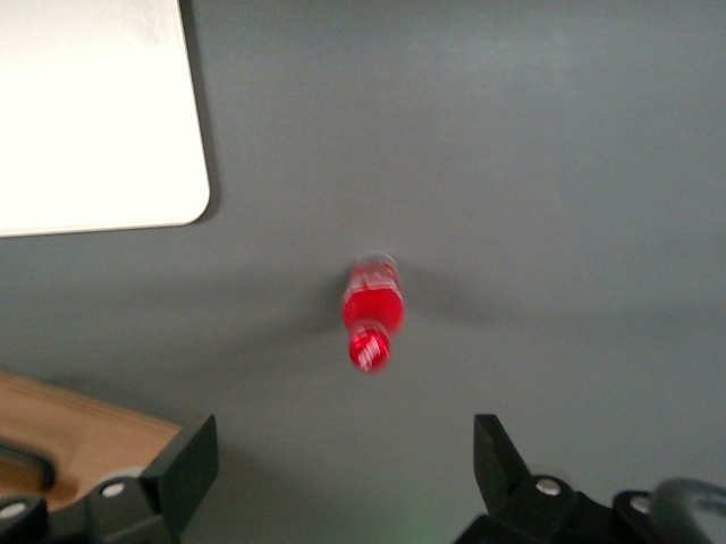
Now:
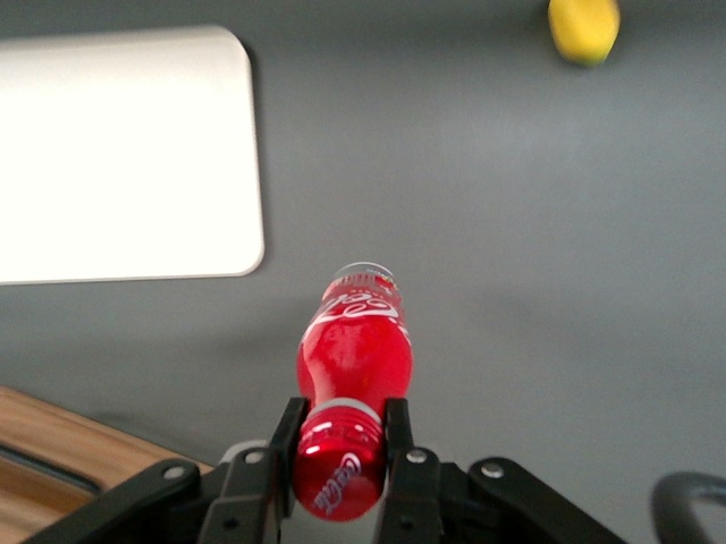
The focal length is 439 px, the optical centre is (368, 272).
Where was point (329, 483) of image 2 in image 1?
moved
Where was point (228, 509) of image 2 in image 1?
on the gripper
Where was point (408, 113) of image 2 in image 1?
[369, 28]
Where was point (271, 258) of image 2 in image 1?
[220, 204]
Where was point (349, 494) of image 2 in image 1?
moved
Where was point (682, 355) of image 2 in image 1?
[672, 298]
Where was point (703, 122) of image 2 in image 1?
[716, 29]
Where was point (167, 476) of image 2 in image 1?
on the gripper
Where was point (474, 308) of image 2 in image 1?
[449, 254]
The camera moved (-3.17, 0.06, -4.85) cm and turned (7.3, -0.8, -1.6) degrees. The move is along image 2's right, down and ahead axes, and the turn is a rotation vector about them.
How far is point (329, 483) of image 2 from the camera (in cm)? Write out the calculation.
Same point in image 1: it moved, so can't triangulate
Depth ≈ 11.6 cm
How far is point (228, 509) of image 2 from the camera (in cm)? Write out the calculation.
Same point in image 1: it moves with the camera, so can't triangulate
Depth ≈ 8.3 cm
